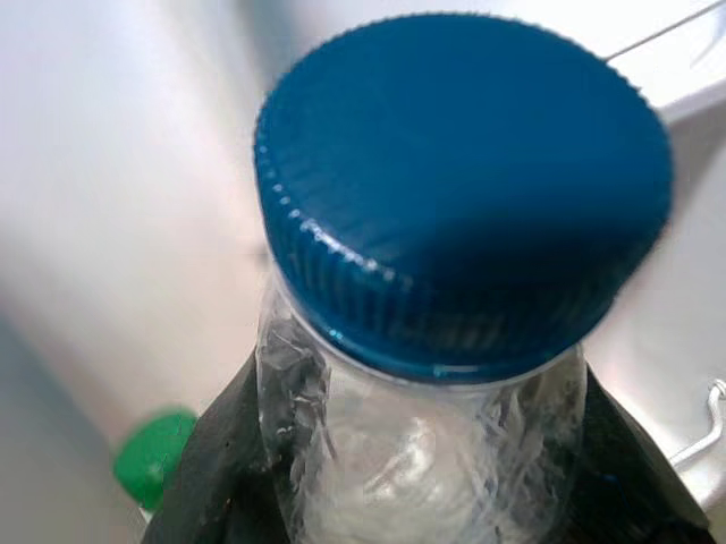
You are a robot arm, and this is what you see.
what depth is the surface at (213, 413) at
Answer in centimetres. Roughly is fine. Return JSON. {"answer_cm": 7}
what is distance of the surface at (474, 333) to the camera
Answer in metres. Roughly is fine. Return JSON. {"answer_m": 0.06}
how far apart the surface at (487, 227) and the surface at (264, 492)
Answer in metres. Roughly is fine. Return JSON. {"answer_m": 0.05}
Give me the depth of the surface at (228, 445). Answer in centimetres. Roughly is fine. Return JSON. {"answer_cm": 6}
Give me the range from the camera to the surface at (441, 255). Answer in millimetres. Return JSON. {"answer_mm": 60}
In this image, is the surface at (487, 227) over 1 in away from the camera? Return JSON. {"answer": true}
